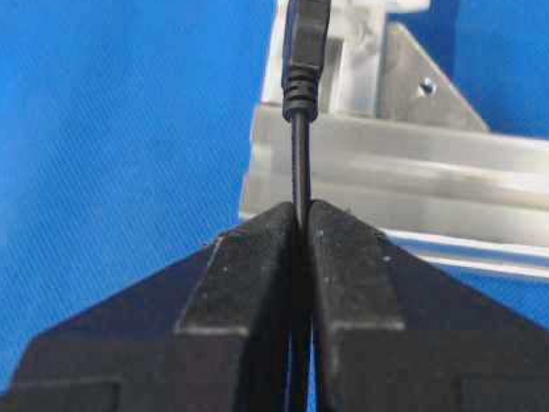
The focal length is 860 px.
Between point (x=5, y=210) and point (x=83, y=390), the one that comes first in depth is point (x=83, y=390).
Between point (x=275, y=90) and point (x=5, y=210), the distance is 8.2 cm.
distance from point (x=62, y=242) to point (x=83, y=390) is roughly 16.7 cm
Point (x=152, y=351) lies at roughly 7.9 cm from the camera.
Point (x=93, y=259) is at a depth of 23.3 cm.
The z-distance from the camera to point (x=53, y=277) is 23.2 cm.
